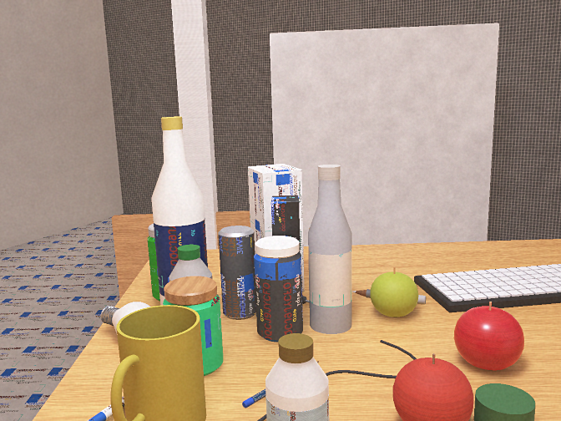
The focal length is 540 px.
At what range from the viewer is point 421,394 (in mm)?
505

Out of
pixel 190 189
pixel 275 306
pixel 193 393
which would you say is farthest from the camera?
pixel 190 189

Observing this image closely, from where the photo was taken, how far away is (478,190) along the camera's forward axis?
2090 mm

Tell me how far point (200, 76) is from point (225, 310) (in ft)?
4.30

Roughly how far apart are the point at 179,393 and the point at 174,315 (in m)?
0.09

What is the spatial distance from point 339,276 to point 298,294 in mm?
61

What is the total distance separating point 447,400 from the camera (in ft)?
1.64

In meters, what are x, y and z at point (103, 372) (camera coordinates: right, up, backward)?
(-0.220, -0.202, -0.659)

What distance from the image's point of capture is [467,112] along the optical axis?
202.3 centimetres

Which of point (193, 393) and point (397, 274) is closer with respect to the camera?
point (193, 393)

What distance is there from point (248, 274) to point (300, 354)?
1.130 ft

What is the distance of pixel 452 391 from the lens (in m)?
0.50

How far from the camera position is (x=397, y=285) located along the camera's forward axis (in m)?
0.77

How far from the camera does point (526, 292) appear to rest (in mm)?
834

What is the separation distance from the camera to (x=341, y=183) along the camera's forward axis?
207.7cm

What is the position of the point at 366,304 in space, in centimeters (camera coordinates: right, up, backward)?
(13.5, -14.7, -84.7)

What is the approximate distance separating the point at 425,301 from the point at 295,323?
9.19 inches

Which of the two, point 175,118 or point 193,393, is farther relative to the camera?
point 175,118

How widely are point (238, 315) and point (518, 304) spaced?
42.2 centimetres

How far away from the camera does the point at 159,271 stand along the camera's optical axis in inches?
31.20

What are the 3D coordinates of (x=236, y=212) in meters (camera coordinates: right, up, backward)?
(-0.173, -0.008, -2.107)

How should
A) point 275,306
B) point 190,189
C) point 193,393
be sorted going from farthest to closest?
point 190,189 > point 275,306 > point 193,393
